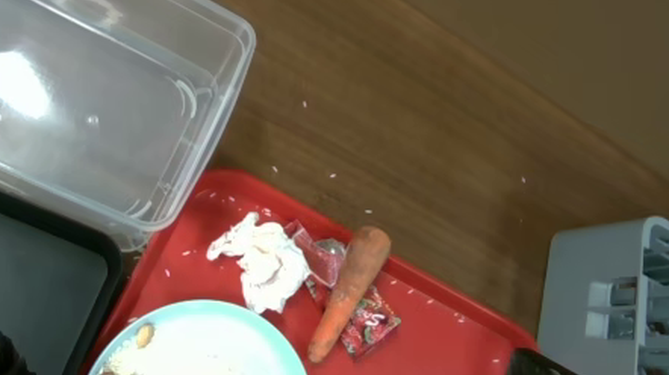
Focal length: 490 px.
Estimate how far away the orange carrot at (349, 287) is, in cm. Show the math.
Real size ~ 12.7 cm
Opposite edges: (313, 360), (379, 229)
Apparent size = sqrt((379 - 313)**2 + (360 - 229)**2) = 147 px
Distance = focal length * real size / apparent size = 490 * 12.7 / 147 = 42.3 cm
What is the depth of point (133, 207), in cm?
41.9
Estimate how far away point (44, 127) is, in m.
0.414
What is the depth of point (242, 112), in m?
0.481
